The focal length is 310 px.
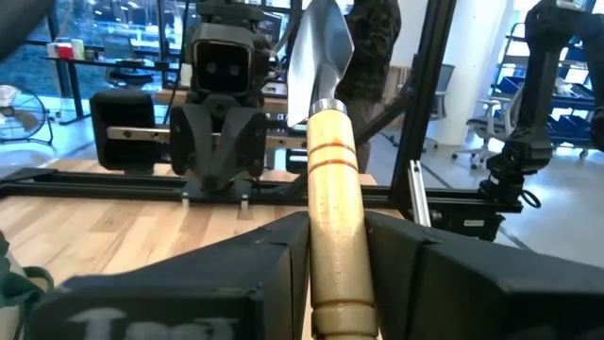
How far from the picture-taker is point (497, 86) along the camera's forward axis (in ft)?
12.198

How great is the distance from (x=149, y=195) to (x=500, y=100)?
4.046 meters

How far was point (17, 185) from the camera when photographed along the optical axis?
1.764 ft

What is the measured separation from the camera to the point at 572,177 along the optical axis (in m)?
3.618

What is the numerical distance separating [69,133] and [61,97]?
2.599 ft

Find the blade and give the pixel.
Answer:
[321, 47]

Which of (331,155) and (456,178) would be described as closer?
(331,155)

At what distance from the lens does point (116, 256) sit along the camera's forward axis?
415 mm

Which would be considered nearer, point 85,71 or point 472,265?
point 472,265

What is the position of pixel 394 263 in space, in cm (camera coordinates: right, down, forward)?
(2.4, 2.4, 8.0)

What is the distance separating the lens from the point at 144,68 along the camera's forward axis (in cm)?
381.5

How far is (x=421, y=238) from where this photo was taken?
2.70 inches

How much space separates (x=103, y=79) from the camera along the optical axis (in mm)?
3841

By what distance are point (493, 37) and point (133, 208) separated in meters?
4.136

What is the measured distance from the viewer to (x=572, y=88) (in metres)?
3.942

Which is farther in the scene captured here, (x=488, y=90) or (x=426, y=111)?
(x=488, y=90)

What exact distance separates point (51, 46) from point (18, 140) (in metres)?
1.179

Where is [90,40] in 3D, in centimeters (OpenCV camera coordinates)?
(-263.4, -163.5, 372.3)
